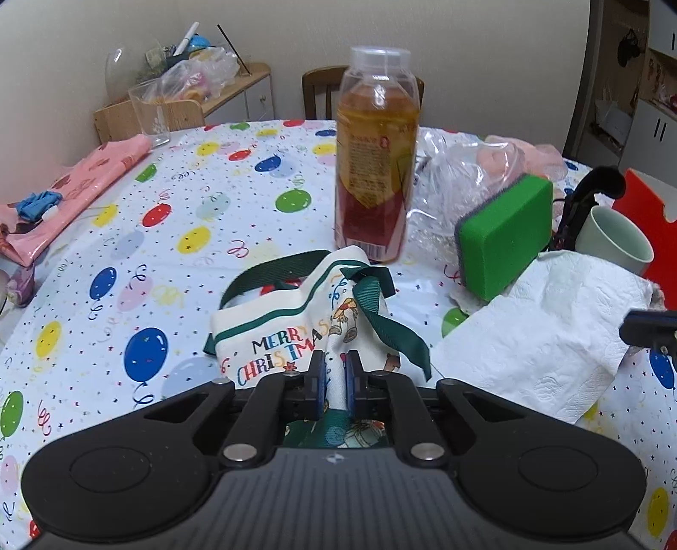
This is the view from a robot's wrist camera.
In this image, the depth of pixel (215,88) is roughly 70.8 cm.
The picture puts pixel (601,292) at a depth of 18.8 cm.
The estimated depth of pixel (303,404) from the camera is 9.2 cm.
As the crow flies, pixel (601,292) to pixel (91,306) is 46.8 cm.
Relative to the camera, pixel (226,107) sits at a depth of 71.7 cm.
